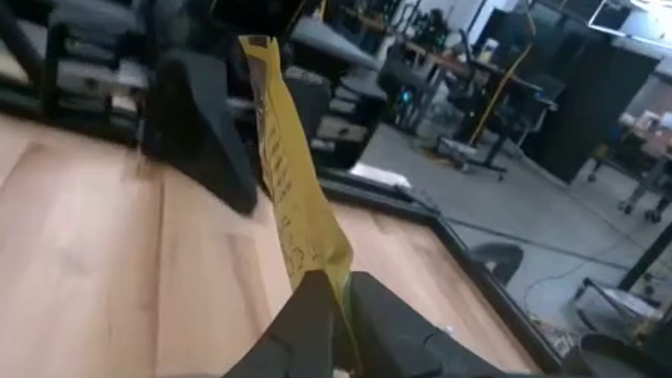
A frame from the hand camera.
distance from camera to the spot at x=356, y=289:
0.094 m
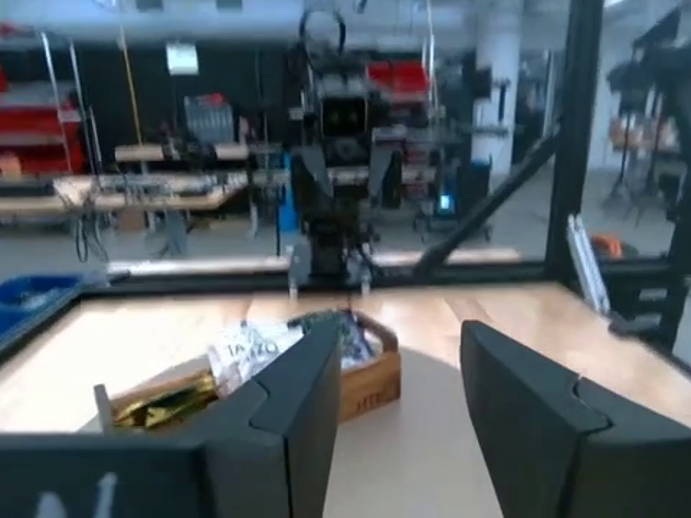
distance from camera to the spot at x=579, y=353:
0.512 m
